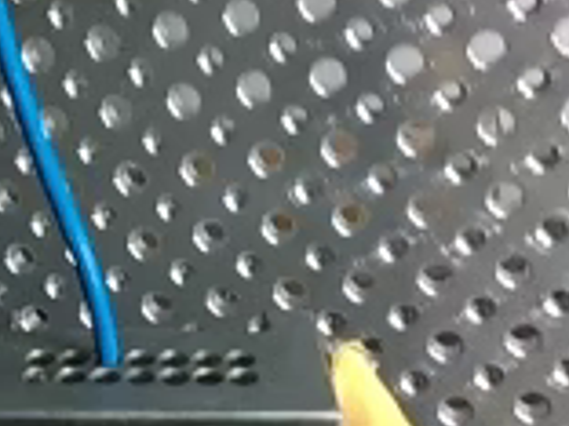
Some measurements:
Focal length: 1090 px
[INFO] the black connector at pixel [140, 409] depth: 11.1 cm.
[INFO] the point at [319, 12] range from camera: 29.4 cm.
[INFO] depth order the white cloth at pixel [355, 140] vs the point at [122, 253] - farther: Can't see any white cloth.
